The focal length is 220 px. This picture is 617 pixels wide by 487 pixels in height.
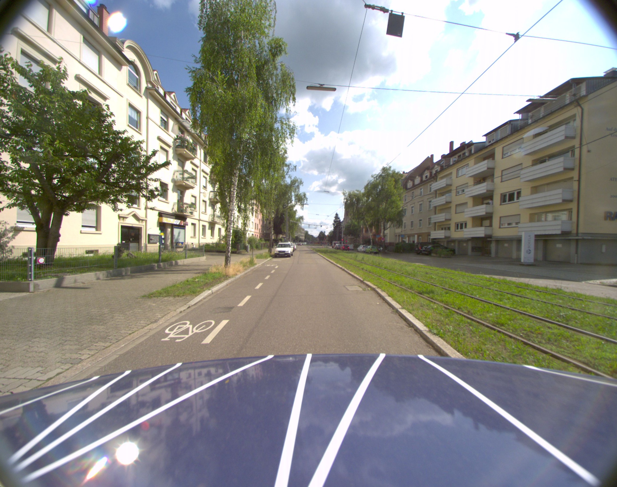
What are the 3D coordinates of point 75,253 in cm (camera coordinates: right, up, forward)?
(-1321, -42, 1221)

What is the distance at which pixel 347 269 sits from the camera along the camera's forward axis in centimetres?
1260

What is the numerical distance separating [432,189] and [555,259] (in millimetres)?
24658

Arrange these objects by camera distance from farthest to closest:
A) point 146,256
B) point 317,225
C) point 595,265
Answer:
point 317,225 > point 595,265 > point 146,256

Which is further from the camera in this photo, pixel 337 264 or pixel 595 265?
pixel 595 265

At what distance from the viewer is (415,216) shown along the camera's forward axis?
152ft

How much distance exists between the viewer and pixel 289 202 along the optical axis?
23.5 metres

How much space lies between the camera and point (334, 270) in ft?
42.0

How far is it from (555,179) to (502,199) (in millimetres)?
5593

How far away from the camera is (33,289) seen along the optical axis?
5.52 m

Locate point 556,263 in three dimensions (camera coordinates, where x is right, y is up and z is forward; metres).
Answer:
(22.24, -1.62, 19.54)

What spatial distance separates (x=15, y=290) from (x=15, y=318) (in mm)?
1878

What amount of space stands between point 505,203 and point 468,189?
17.4 ft

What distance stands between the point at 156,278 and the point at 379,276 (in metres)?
9.55

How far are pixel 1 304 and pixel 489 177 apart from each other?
136 ft

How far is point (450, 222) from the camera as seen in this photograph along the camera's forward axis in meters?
35.5

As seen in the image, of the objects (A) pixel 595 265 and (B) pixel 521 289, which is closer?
(B) pixel 521 289

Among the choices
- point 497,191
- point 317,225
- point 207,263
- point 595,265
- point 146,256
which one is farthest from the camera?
point 317,225

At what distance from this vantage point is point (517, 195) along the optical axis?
24.6 meters

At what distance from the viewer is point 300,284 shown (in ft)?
27.9

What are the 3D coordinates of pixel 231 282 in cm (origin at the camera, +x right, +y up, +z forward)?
(-313, -148, 873)

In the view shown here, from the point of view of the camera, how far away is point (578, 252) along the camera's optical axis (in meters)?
19.0
